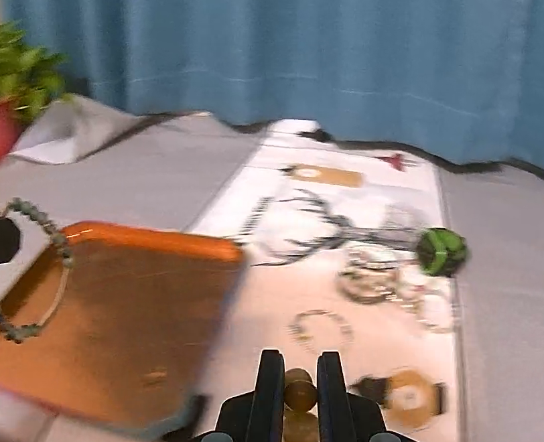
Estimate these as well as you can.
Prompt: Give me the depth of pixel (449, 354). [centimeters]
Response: Approx. 33.8 cm.

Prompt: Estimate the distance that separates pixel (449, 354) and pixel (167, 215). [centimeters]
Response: Approx. 39.0 cm.

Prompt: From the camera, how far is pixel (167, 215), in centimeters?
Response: Approx. 54.7 cm.

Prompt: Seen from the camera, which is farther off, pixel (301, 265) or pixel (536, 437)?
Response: Pixel (301, 265).

